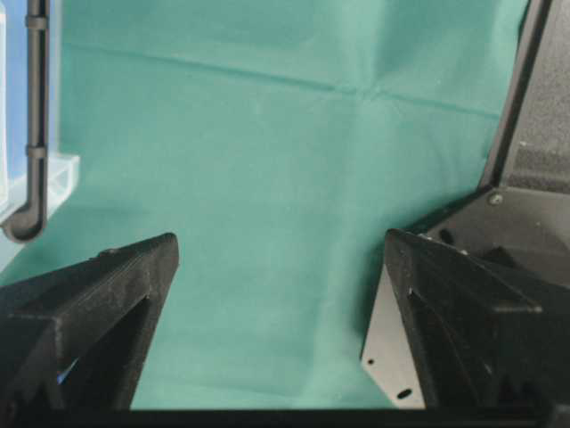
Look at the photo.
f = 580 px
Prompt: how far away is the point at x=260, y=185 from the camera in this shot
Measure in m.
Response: about 0.397 meters

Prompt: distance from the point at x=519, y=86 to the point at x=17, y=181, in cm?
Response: about 30.4 centimeters

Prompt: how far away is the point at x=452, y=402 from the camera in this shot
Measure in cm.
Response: about 11.6 centimeters

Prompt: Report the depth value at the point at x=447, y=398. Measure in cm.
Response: about 11.8 centimeters

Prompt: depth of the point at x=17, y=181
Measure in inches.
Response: about 11.0 inches

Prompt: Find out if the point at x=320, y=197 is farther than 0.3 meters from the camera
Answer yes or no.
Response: yes

